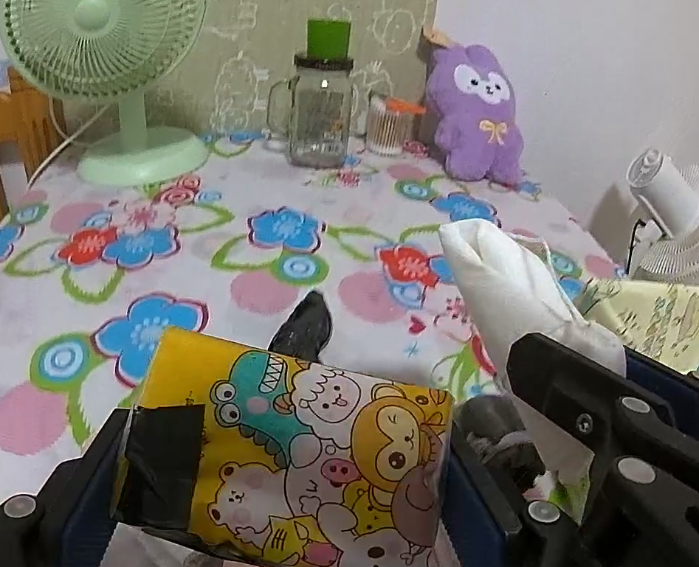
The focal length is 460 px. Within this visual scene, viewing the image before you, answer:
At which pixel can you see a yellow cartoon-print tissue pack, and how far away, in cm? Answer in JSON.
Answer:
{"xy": [295, 459], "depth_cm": 9.1}

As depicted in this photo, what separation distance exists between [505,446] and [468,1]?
643mm

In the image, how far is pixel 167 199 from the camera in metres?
0.462

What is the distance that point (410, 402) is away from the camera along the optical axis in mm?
103

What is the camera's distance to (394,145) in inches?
25.06

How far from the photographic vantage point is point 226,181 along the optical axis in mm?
510

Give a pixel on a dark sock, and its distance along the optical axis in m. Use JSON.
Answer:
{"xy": [303, 332], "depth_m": 0.258}

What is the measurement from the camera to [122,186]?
1.565ft

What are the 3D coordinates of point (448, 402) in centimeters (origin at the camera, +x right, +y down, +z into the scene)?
(2.4, 2.8, 10.5)

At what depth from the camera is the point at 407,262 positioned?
416mm

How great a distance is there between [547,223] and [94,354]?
0.514m

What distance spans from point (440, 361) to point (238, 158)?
0.390 m

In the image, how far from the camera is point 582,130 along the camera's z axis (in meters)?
0.756

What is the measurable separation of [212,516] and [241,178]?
1.584ft

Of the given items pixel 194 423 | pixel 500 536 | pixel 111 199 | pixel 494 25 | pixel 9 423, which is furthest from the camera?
pixel 494 25

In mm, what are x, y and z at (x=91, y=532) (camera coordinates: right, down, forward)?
(-48, 49, 68)

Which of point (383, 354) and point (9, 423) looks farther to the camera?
point (383, 354)

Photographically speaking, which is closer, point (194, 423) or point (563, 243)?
point (194, 423)

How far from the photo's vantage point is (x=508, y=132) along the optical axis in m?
0.589
